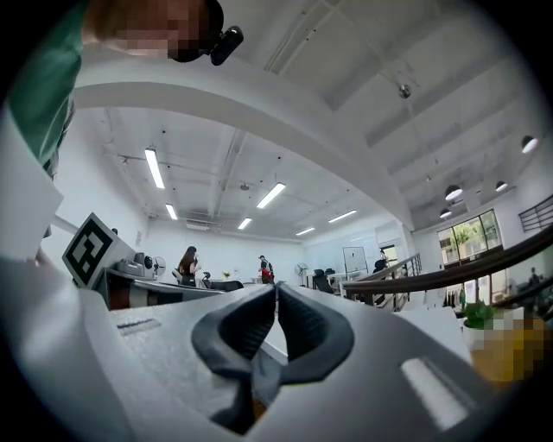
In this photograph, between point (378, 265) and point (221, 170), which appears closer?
point (378, 265)

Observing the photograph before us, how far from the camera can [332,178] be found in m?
3.473

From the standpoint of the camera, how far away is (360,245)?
4691 mm

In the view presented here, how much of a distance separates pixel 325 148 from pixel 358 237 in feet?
16.103

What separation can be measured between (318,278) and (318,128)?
265.6 centimetres

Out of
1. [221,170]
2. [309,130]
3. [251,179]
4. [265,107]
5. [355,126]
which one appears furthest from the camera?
[251,179]

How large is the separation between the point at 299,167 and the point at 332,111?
1.553 metres

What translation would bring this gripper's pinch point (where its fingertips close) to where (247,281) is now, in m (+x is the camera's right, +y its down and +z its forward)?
(-1.267, 2.586, 5.060)

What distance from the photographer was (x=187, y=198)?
12.648ft

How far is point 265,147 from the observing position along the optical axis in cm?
260.6

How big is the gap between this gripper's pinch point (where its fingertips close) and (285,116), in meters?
1.202

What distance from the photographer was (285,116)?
0.903 metres

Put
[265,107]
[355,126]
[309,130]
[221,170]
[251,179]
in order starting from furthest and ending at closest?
[251,179] > [221,170] > [355,126] > [309,130] > [265,107]

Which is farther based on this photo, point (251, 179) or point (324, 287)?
point (251, 179)

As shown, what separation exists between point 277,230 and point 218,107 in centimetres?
560.0

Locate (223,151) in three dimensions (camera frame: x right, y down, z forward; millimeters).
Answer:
(-1150, -1464, 2460)

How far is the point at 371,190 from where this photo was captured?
1.857 m

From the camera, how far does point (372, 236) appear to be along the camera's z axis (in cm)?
441.8

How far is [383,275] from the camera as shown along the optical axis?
1315 millimetres

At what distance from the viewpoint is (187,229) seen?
16.306ft

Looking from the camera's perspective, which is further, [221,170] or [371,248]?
[371,248]

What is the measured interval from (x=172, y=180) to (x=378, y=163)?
5.533m

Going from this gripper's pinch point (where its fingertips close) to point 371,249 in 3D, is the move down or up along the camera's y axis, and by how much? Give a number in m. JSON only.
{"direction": "down", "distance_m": 1.105}

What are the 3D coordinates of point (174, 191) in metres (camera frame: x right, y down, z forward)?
(-3.237, -0.918, 3.436)

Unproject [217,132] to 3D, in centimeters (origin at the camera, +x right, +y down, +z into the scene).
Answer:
(-112.4, -164.4, 203.3)

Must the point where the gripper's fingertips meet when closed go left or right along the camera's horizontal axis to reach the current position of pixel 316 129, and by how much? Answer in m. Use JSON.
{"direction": "right", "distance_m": 0.408}

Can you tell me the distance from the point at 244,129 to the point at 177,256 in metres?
5.672
